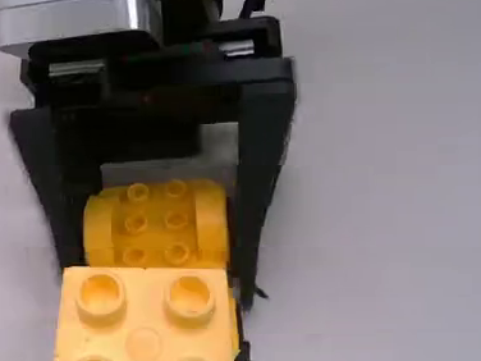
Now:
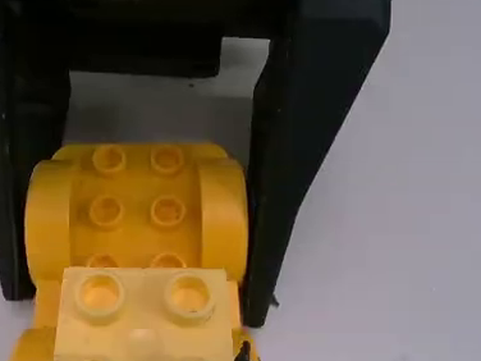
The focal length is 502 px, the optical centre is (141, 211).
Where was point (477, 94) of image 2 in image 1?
[385, 149]
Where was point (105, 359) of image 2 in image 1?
moved
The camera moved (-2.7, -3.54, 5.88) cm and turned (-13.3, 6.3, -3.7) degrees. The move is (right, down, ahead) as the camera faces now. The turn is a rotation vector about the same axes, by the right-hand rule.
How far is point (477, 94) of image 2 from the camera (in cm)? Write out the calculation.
Same point in image 1: (385, 149)
Lens distortion: too large to triangulate
Estimated depth ≈ 17.7 cm
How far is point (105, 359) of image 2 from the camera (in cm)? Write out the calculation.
Same point in image 1: it moved, so can't triangulate
Estimated depth ≈ 8.8 cm
